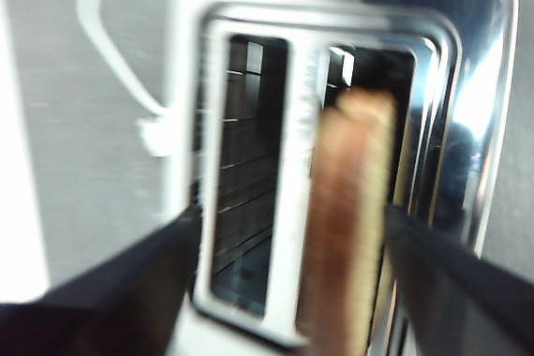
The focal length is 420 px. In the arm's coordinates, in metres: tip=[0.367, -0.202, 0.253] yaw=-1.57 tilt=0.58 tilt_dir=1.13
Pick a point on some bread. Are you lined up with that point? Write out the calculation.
Bread: pixel (349, 206)
Going straight down, the gripper lands at: (360, 179)
Gap right in the picture ≈ -0.005 m
Gap up in the picture ≈ -0.012 m
Picture right, in the arm's axes = (cos(yaw), sin(yaw)) = (cos(-1.57), sin(-1.57)) = (0.001, -1.000)
Picture up, in the arm's axes = (-sin(yaw), cos(yaw)) = (1.000, 0.001)
Move = gap right * picture right + gap up * picture up = -0.005 * (0.001, -1.000) + (-0.012) * (1.000, 0.001) = (-0.012, 0.005) m
Target = tip + move = (0.367, -0.202) + (-0.012, 0.005) = (0.355, -0.197) m
Distance to move = sqrt((-0.012)^2 + 0.005^2) = 0.013 m
Lined up (within 0.02 m)? 0.013 < 0.02, so yes
